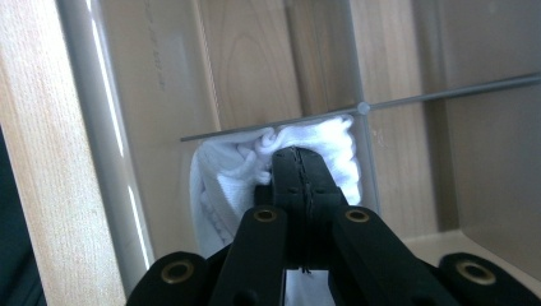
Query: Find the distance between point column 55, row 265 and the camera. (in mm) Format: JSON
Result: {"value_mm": 143}
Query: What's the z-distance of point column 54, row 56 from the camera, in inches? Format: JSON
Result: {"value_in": 5.2}
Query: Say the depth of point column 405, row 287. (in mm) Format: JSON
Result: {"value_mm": 49}
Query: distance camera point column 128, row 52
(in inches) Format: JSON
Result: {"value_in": 5.2}
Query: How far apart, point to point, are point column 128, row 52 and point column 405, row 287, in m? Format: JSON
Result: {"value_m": 0.144}
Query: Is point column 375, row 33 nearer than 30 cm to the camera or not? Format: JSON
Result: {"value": true}
